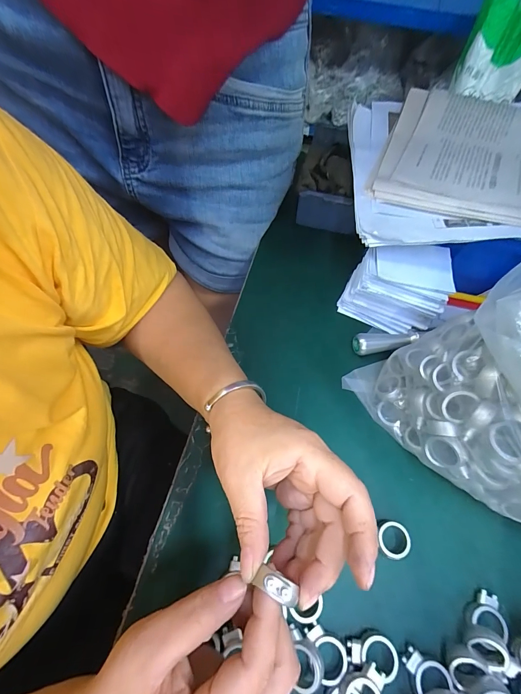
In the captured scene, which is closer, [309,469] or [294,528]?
[309,469]

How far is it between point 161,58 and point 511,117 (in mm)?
381

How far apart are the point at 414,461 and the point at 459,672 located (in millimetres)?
141

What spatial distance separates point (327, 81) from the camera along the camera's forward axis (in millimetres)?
1561

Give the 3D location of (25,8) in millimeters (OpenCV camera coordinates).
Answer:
(-187, -269, 250)

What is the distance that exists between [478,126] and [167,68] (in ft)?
1.139

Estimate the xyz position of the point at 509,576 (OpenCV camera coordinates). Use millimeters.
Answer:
(195, 180, 243)

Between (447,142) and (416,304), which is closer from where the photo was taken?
(416,304)

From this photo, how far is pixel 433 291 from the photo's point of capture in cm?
28.6

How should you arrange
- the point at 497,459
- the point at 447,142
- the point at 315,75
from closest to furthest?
the point at 497,459
the point at 447,142
the point at 315,75

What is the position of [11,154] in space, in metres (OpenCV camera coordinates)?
(-0.120, -0.093, 0.150)

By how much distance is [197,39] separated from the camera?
288mm

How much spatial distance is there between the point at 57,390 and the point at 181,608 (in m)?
0.142

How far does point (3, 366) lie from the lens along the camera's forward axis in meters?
0.154

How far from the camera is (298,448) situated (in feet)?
0.595

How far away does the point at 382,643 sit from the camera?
0.709 feet

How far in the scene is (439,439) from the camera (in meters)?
0.235

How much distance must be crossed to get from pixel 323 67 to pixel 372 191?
68.32 inches

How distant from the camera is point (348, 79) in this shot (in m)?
1.511

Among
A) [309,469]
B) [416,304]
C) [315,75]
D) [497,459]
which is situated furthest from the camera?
[315,75]

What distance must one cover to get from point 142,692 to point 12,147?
266 millimetres

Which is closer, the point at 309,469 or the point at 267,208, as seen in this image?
the point at 309,469

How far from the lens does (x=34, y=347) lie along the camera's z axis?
17.2cm
